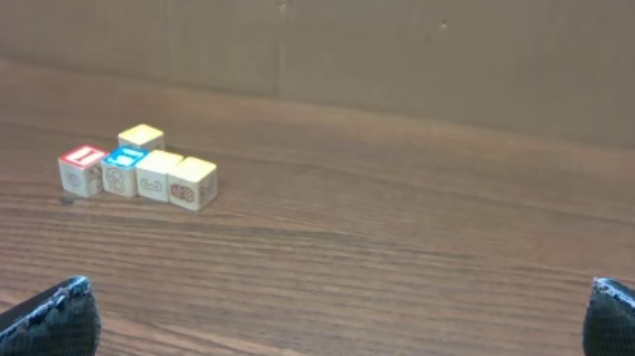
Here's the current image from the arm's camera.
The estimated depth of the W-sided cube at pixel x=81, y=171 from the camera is 16.4 inches.
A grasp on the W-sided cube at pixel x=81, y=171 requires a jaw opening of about 1.3 inches.
